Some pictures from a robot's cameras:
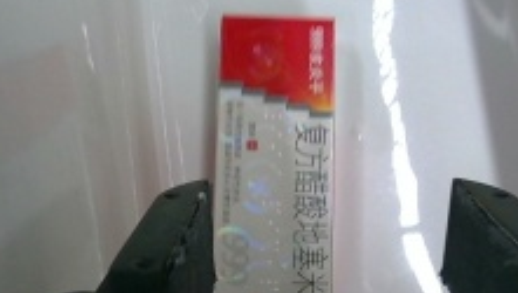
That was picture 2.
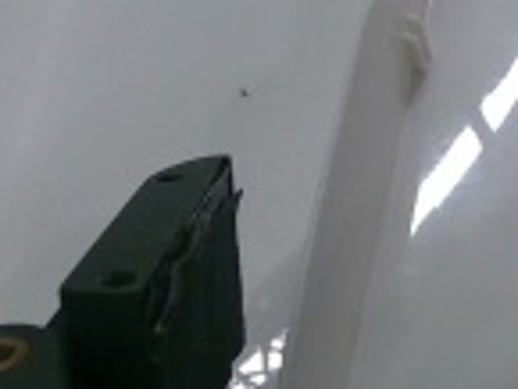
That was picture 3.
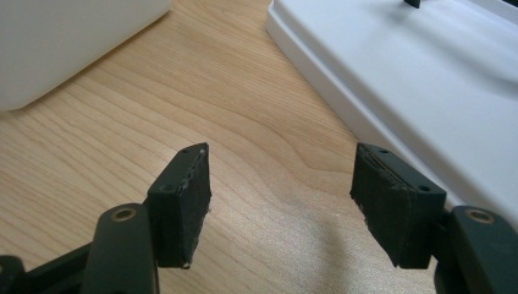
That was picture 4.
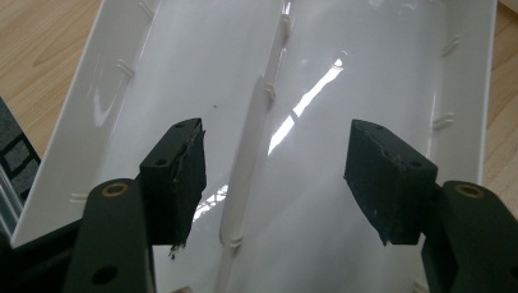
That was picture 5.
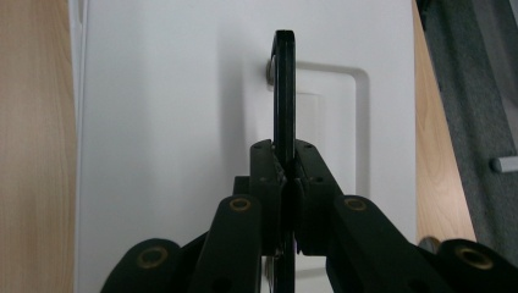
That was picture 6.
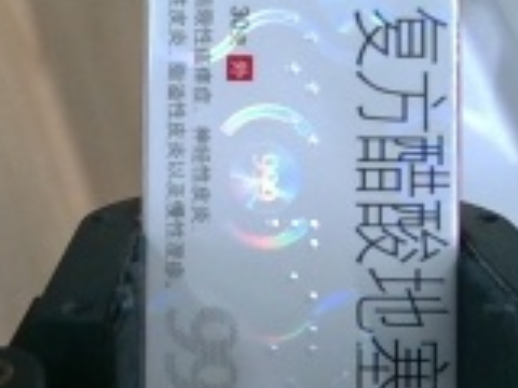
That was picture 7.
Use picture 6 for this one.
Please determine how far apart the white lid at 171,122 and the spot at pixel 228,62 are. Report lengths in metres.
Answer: Somewhere around 0.053 meters.
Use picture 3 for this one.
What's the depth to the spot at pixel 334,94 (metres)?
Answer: Maybe 0.132 meters.
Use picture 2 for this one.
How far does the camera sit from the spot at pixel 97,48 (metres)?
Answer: Close to 0.209 meters.
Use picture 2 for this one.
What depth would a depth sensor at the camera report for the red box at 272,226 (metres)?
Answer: 0.167 meters.
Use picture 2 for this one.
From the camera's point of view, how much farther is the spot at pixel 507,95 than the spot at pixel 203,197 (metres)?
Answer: That's about 0.103 meters.
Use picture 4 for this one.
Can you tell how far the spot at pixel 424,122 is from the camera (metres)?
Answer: The camera is 0.123 meters from the spot at pixel 424,122.
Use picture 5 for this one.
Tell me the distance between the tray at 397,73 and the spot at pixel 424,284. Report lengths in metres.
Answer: Around 0.098 meters.
